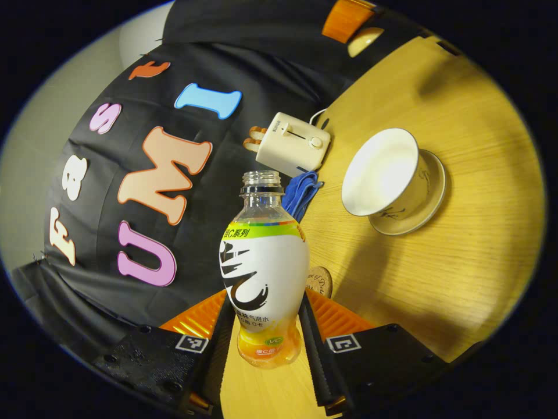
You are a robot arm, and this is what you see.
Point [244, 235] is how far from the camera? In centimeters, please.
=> 10.1 centimeters.
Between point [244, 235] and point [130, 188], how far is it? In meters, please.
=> 0.677 meters.
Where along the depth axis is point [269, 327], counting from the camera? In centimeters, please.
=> 9.8 centimeters.
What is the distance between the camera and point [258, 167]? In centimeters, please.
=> 65.6 centimeters.
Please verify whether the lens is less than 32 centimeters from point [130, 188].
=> Nope.
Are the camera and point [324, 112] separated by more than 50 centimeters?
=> Yep.
